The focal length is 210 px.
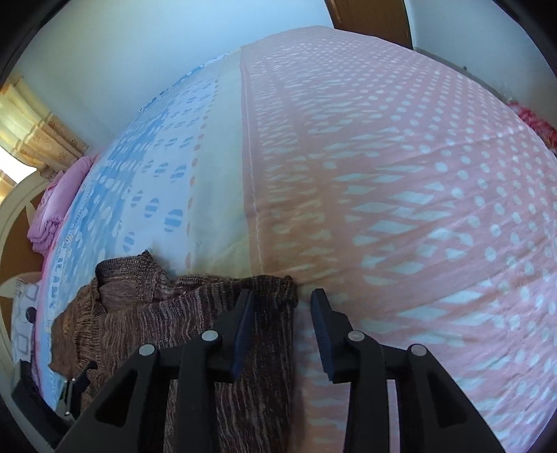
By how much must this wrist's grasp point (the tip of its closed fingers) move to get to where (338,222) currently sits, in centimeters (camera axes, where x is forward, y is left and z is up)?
(0.5, -3.6, 4.8)

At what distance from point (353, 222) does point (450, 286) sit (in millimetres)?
73

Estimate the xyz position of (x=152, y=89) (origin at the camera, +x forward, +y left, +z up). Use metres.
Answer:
(1.318, 1.171, 1.371)

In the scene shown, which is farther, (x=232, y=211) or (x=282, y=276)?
(x=232, y=211)

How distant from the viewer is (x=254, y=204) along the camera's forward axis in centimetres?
17.0

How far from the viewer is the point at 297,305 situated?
0.391ft

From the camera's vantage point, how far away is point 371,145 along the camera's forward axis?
0.152m

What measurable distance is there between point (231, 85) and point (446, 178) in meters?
0.433

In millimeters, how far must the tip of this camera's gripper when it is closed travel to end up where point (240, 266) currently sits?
39

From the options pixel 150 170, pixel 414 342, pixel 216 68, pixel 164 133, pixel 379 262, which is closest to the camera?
pixel 414 342

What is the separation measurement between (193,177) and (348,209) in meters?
0.178

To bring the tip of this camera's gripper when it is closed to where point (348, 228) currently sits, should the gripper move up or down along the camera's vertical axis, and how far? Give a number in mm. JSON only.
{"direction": "up", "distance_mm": 43}

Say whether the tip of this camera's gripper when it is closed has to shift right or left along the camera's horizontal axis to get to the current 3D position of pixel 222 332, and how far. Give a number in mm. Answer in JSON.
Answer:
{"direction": "left", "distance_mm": 25}

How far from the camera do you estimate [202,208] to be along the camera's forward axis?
0.193 meters

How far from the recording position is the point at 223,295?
0.123 m

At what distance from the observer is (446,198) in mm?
109

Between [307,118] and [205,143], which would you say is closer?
[307,118]

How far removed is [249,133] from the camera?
22.6 centimetres

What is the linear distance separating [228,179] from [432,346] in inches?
8.25

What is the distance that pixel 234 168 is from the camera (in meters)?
0.203

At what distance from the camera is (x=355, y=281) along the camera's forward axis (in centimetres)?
11.3

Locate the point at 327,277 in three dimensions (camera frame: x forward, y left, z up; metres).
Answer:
(0.121, -0.027, -0.022)

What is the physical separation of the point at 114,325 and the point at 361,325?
23.4 centimetres

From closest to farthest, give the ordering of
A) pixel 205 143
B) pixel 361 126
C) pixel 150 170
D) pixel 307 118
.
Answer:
pixel 361 126 < pixel 307 118 < pixel 205 143 < pixel 150 170

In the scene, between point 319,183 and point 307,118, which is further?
point 307,118

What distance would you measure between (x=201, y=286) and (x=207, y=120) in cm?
28.7

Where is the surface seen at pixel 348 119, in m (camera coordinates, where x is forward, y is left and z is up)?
(0.177, -0.066, 0.117)
